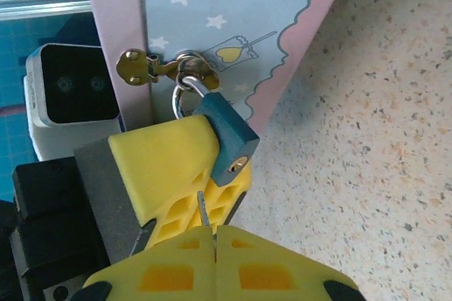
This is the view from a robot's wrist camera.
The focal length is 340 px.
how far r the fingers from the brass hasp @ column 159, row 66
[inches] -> Distance is 2.7 in.
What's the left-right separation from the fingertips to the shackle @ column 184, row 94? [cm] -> 1.3 cm left.
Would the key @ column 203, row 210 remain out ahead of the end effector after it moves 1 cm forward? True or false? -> true
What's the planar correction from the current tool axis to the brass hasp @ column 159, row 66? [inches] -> Move the gripper 0.8 in left and 1.3 in up.
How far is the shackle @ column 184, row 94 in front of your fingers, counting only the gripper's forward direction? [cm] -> Still 6.1 cm.
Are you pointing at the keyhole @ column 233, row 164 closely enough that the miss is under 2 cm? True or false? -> true
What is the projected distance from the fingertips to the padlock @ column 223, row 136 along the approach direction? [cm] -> 3.2 cm in the pointing direction.
